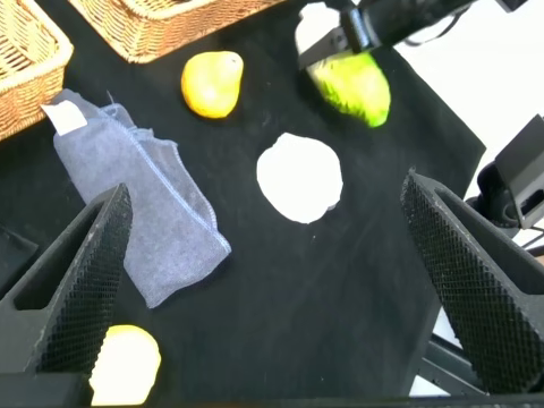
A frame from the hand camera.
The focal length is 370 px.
teleop here, will the yellow lemon-like fruit at x=214, y=68 fit between the pads at 10 cm open? Return JSON.
Answer:
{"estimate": true}
Looking at this photo, is the yellow lemon-like fruit at x=214, y=68 or the white tag at x=66, y=117 farther from where the picture was taken? Return JSON.
Answer:
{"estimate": "yellow lemon-like fruit"}
